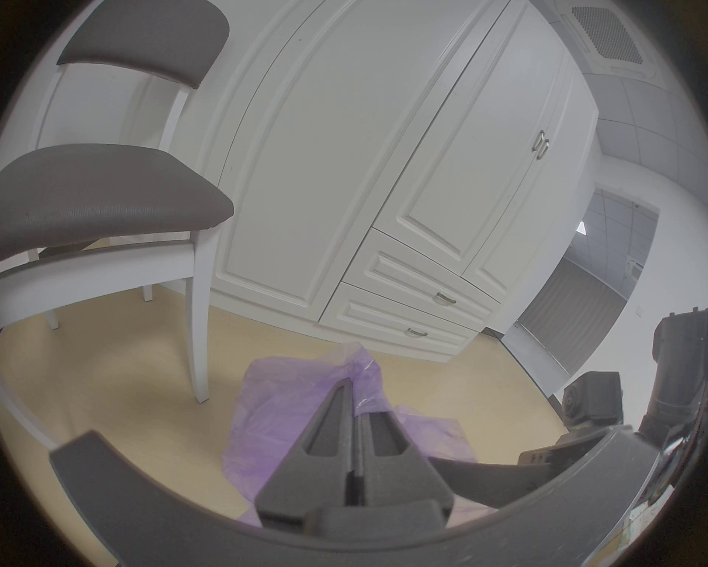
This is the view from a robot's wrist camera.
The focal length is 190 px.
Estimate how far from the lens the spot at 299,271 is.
0.530 m
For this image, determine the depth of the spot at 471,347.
1.337 m
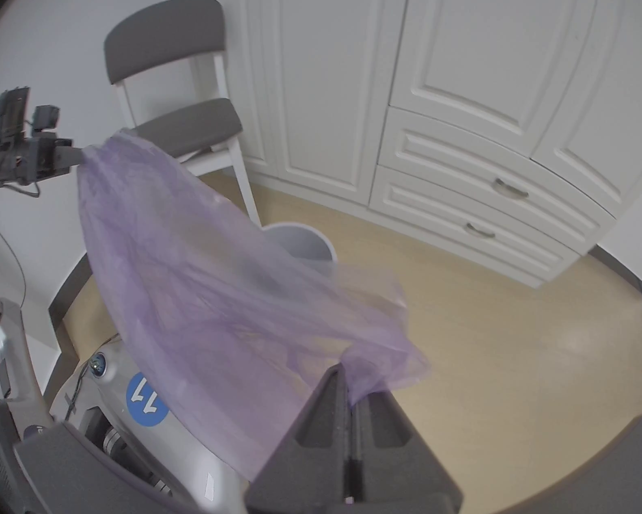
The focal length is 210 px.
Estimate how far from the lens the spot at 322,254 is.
0.490 m
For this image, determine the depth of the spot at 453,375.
0.474 m
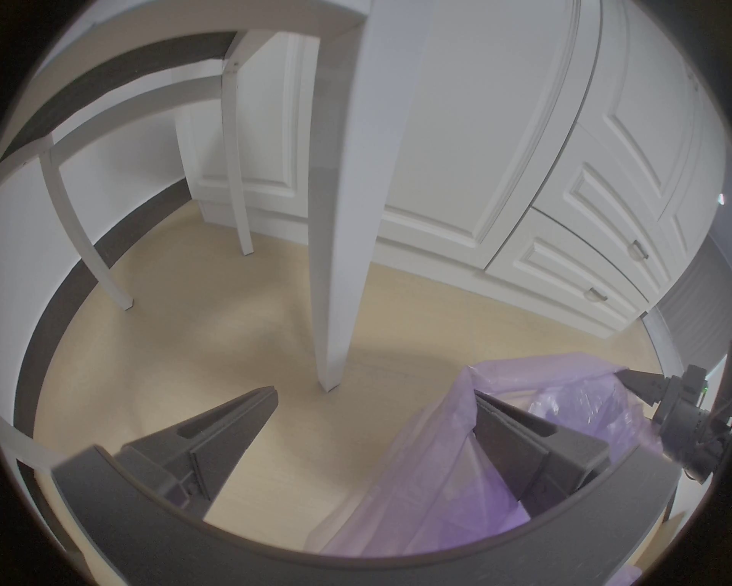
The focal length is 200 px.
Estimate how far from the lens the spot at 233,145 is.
0.249 m
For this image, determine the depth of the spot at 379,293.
0.429 m
